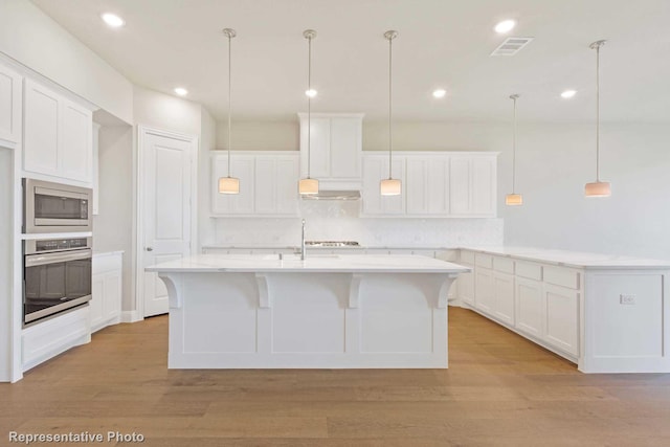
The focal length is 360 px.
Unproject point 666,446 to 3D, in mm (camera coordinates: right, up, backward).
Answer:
(1895, -1275, -2041)

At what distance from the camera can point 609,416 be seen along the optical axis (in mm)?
2354

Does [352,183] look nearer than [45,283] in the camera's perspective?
No

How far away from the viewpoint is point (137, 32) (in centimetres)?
333

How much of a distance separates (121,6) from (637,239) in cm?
788

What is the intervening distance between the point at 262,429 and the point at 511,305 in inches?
123

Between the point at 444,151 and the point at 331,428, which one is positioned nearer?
the point at 331,428

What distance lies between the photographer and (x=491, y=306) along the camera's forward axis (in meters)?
4.55

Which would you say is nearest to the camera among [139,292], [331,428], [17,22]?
[331,428]

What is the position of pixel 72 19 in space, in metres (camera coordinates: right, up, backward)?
(-2.31, 1.80, -3.14)

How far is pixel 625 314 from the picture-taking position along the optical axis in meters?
2.99

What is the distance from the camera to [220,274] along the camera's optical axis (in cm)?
299

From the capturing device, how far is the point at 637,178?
6117mm

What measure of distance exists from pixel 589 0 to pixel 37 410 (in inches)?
197

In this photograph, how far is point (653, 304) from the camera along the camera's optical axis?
2.97 metres

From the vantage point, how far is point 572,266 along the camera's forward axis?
3.08 metres

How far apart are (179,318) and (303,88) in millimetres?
3126

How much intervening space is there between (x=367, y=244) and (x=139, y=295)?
343cm

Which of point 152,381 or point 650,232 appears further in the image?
point 650,232

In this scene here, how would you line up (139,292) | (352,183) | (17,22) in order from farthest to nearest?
(352,183) > (139,292) > (17,22)

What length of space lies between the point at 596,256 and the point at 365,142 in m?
3.70

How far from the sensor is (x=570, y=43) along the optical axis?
3.46 meters

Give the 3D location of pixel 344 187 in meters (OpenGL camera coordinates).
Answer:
(0.16, 0.56, -5.60)
